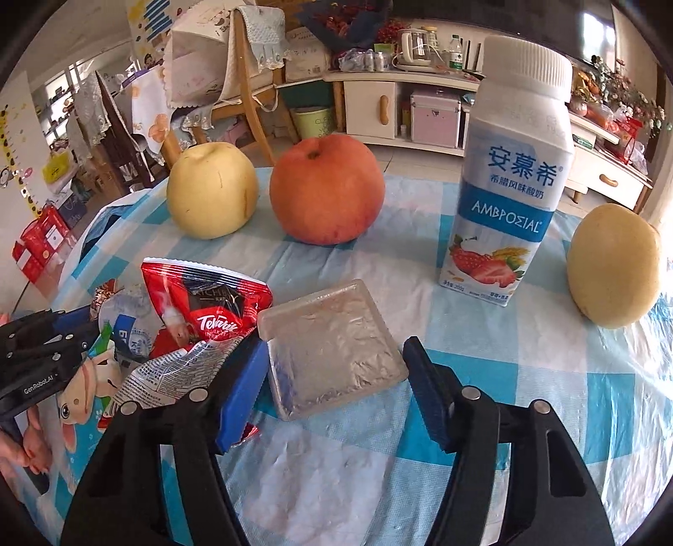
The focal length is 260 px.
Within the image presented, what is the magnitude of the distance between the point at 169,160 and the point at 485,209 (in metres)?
1.457

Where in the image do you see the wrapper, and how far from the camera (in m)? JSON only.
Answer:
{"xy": [207, 311], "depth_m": 0.114}

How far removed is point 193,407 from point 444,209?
0.676ft

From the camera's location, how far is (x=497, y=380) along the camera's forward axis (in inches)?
4.18

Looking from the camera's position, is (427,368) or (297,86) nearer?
(427,368)

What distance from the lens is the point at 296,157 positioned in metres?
0.147

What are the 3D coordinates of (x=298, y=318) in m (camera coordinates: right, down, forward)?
(-0.019, 0.019, 0.122)

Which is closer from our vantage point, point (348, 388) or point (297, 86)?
point (348, 388)

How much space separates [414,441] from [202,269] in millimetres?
126

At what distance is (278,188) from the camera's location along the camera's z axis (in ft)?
0.501

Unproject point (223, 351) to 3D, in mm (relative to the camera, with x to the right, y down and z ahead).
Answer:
(-57, 37, 118)

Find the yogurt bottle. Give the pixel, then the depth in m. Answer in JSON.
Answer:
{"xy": [511, 177], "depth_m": 0.080}

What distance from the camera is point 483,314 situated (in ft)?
0.430

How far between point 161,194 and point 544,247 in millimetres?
451

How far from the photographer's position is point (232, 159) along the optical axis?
16.6 cm

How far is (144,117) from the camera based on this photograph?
0.774m

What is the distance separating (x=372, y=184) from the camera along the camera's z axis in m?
0.148

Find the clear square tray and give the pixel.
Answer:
(333,348)

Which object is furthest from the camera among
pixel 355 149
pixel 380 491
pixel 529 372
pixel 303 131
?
pixel 303 131

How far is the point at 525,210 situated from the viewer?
0.085 m
